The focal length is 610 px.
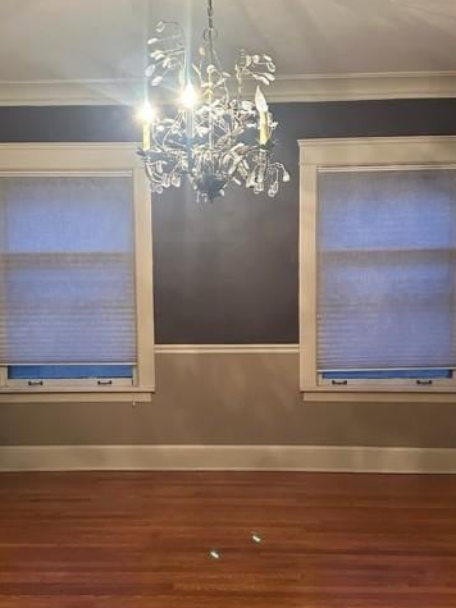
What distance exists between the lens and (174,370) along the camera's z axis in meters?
4.37

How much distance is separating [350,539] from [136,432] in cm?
174

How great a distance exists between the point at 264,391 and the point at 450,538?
1538mm

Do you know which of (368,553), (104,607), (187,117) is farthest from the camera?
(368,553)

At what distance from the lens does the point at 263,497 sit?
3.91 metres

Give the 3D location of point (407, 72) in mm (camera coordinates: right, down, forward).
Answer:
(1158, -1493, 4068)

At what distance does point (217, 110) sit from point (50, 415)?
2.95 metres

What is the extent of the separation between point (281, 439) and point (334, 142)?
210 cm

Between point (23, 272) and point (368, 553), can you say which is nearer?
point (368, 553)

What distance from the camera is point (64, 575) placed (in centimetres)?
292

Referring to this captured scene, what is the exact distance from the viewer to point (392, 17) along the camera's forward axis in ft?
10.4

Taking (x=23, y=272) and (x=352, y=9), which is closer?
(x=352, y=9)

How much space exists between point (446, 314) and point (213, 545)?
89.0 inches

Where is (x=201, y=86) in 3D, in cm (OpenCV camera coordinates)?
(-9, -76, 218)

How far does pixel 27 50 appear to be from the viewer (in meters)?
3.49

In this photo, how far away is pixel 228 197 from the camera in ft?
14.0

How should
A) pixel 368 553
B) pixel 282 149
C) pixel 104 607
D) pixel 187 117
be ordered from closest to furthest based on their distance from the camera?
pixel 187 117, pixel 104 607, pixel 368 553, pixel 282 149

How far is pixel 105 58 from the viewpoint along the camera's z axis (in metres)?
3.59

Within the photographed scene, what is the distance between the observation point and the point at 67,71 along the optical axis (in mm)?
3839

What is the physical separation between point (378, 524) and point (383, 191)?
2167mm

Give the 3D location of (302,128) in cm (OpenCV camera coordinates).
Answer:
(51, -119, 426)

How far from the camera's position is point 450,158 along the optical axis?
13.9 ft

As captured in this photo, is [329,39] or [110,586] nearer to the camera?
[110,586]
